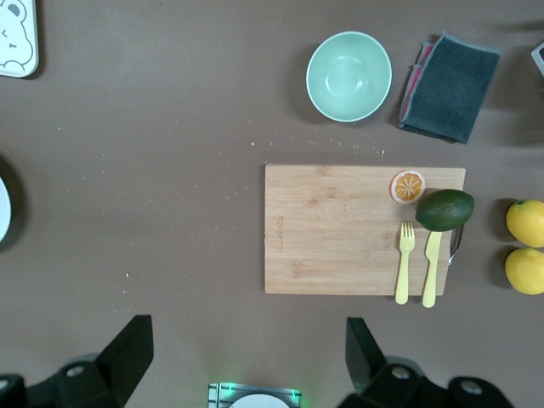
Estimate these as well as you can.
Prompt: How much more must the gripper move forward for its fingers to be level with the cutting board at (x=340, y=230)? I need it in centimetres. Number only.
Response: 40.1

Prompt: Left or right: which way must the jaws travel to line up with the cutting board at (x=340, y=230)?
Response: right

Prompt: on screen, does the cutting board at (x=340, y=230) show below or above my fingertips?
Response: above

